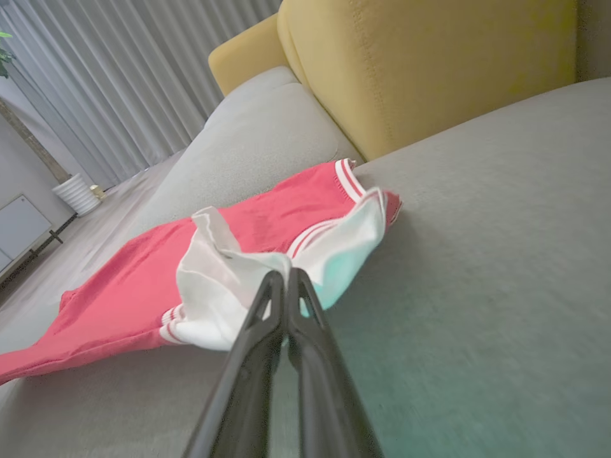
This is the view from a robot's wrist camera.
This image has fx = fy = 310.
Pixel <104, 373> is how far from the camera?
a. 0.25 m b. 0.37 m
Answer:
a.
Of pixel <67, 181> and pixel <263, 209>, is the latter farther from the camera?
a. Yes b. No
Answer:
b.
Which one's nearer, pixel <569, 122> or pixel <81, 156>?
a. pixel <81, 156> b. pixel <569, 122>
Answer:
b.
distance from camera to pixel <133, 103>?
a. 7.98 m b. 3.45 m c. 5.25 m
Answer:
b.
Pixel <161, 152> is how far from the camera?
a. 3.73 m b. 1.82 m c. 0.89 m
Answer:
a.
Distance of pixel <67, 181> relative to pixel <133, 103>?
a. 0.71 m b. 1.80 m c. 1.13 m
Answer:
c.
Quick check: how far is pixel <161, 152> from pixel <81, 156>?
a. 0.97 m b. 1.89 m c. 0.50 m
Answer:
a.
